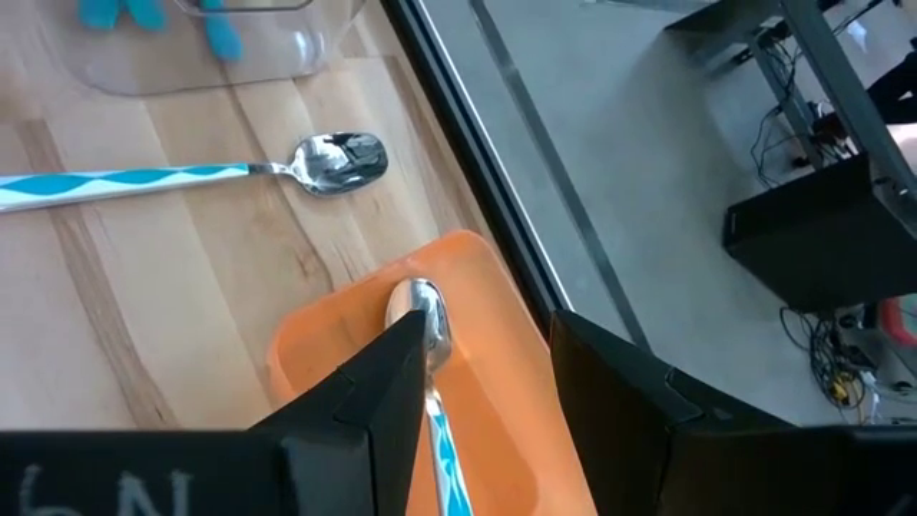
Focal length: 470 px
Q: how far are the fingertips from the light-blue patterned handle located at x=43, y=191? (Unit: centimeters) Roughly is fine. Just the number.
23

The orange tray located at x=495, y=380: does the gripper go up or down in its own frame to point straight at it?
down

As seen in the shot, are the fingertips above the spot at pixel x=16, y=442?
yes

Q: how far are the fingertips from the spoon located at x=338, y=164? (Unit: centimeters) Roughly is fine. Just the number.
20

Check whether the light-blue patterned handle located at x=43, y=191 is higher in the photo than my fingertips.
yes

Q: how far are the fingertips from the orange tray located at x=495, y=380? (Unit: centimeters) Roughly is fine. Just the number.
19

